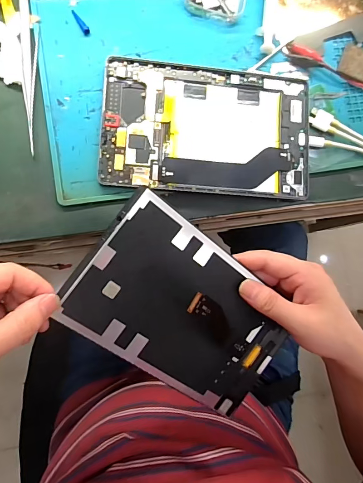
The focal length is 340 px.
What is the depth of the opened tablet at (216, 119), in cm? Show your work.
Opposite edges: (102, 119), (309, 135)
Real size ≈ 20.7 cm
Size in pixels = √((309 − 102)² + (135 − 119)²) = 208 px
Depth = focal length × real size ÷ size in pixels = 340 × 20.7 ÷ 208 = 33.8 cm
